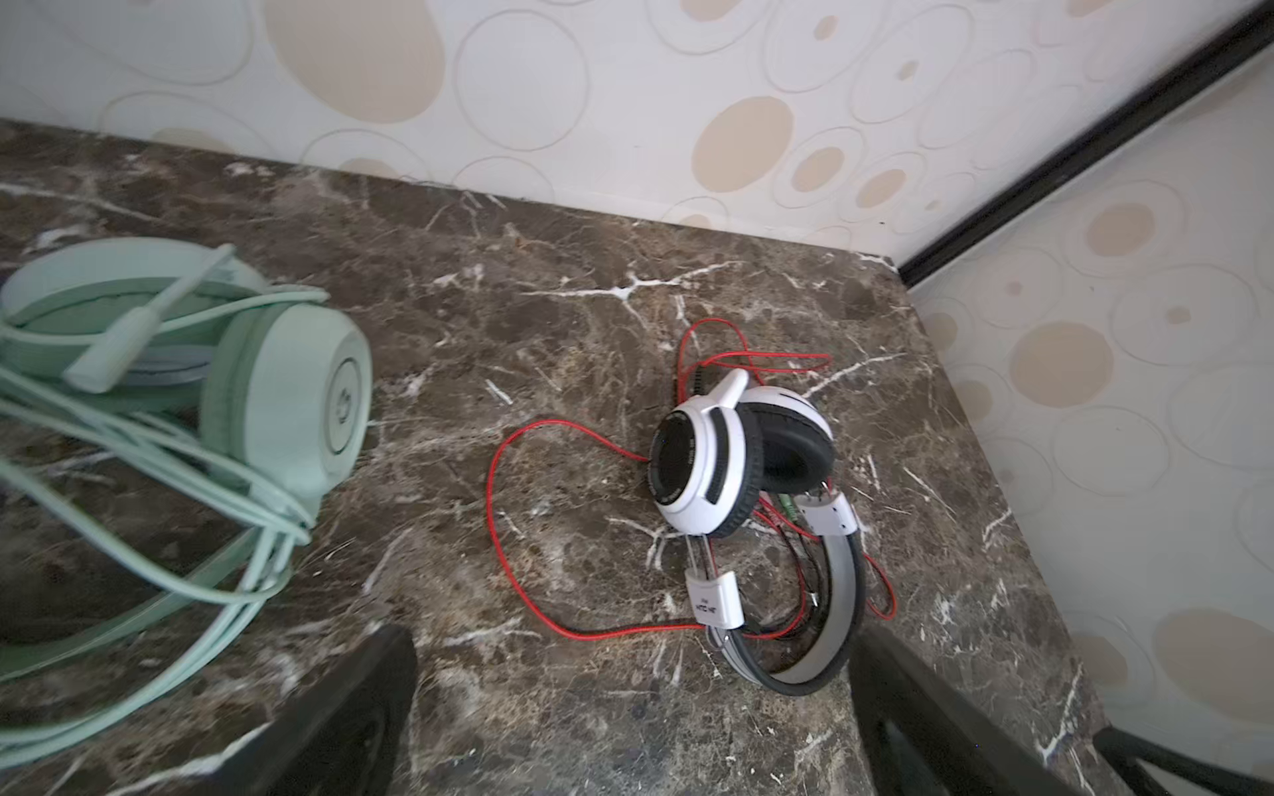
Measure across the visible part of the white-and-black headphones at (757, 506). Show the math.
Real span ≈ 22.6 cm
Edges: (714, 387), (822, 685)
Span in pixels = √((822 − 714)² + (685 − 387)²) = 317 px
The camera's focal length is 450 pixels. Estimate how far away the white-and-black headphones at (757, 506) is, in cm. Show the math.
Depth = focal length × real span ÷ span in pixels = 450 × 22.6 ÷ 317 = 32.1 cm
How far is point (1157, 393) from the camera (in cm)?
51.4
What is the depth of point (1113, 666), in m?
0.553
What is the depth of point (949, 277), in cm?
69.9
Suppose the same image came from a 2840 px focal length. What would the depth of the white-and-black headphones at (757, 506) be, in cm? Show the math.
Depth = focal length × real span ÷ span in pixels = 2840 × 22.6 ÷ 317 = 202.5 cm
